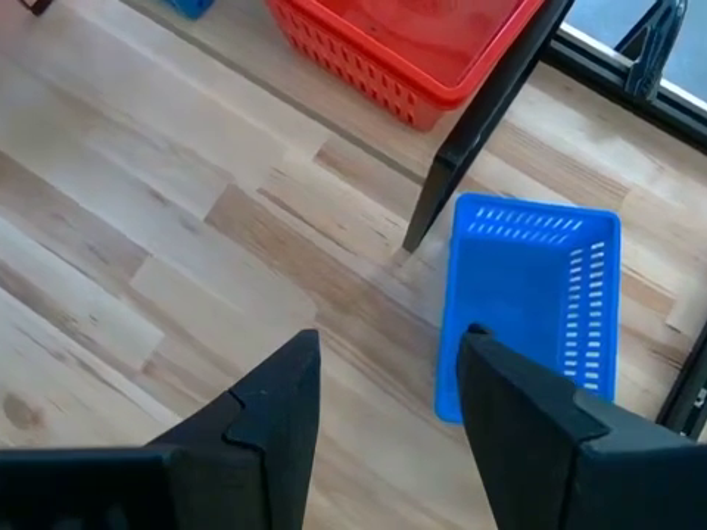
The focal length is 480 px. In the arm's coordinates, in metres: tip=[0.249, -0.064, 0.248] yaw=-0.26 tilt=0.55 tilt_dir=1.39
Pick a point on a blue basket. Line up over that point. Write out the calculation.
Blue basket: at (532, 301)
Spot straight below the gripper: (378, 355)
Gap right in the picture ≈ 0.121 m
Gap up in the picture ≈ 0.042 m
Picture right, in the arm's axes = (cos(yaw), sin(yaw)) = (cos(-0.26), sin(-0.26)) = (0.966, -0.257)
Picture up, in the arm's axes = (-sin(yaw), cos(yaw)) = (0.257, 0.966)
Move = gap right * picture right + gap up * picture up = 0.121 * (0.966, -0.257) + 0.042 * (0.257, 0.966) = (0.128, 0.009) m
New position = tip + move = (0.249, -0.064) + (0.128, 0.009) = (0.377, -0.055) m
Length of the move = sqrt(0.128^2 + 0.009^2) = 0.128 m
Lined up to begin with (within 0.02 m)? 0.128 >= 0.02, so no
